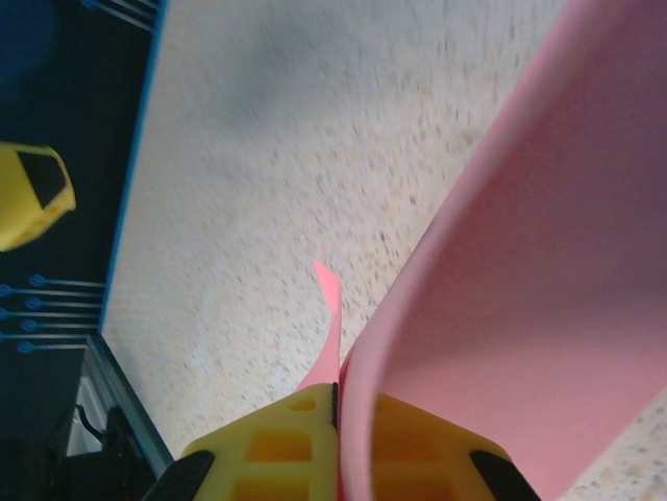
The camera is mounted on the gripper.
Between the point at (371, 19) and the point at (215, 335), which is at greater depth?
=> The point at (215, 335)
Can you measure the point at (173, 191) to the point at (68, 290)?
=> Approximately 33.4 centimetres
Please tell me whether the point at (373, 33) or the point at (68, 290) is farther from the camera.
=> The point at (68, 290)
For this image, determine the depth of the point at (616, 264).
=> Approximately 14.0 centimetres
Is the point at (173, 191) or the point at (414, 180) the nearer one?
=> The point at (414, 180)
Compute the norm of the vector from the point at (616, 264) to the point at (215, 335).
=> Approximately 30.7 centimetres
